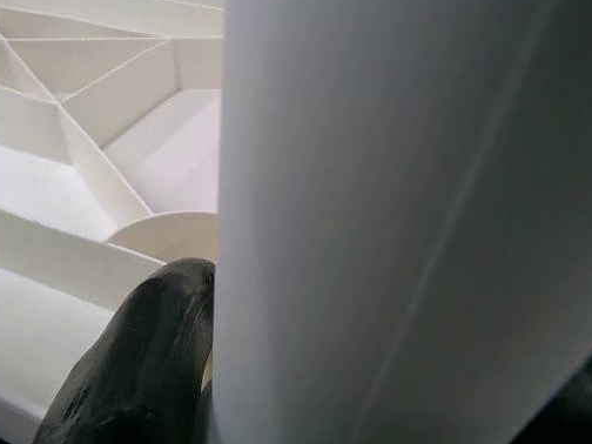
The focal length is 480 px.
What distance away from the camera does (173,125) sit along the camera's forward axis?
0.24 meters

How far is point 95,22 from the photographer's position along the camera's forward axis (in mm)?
314

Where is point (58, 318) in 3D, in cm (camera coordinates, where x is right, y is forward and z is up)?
(-6.8, 12.9, -2.8)

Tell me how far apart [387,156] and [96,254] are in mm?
104

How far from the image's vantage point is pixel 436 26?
1.53 inches

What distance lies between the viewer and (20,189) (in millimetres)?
180

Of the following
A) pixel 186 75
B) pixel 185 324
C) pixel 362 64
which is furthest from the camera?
pixel 186 75

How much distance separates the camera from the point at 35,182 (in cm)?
18.6

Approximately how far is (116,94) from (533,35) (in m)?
0.24

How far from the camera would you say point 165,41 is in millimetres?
267

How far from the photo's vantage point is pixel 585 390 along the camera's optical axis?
0.06 metres

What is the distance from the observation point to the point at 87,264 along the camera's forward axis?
12.9cm

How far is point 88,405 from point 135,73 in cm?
23.4

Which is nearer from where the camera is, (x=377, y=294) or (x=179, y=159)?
(x=377, y=294)

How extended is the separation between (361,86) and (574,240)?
2.6 centimetres

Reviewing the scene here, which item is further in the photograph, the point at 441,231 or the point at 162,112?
the point at 162,112

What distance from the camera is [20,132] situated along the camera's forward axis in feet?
0.69

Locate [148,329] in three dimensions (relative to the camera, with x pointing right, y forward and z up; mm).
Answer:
(-21, 64, -15)

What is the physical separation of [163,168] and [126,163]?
17mm

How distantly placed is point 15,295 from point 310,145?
0.412 ft

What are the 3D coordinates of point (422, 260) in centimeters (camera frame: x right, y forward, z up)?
(1.2, 4.7, -0.4)

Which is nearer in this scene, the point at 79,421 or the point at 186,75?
the point at 79,421

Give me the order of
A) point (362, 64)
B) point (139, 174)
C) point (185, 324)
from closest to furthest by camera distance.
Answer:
point (362, 64) → point (185, 324) → point (139, 174)
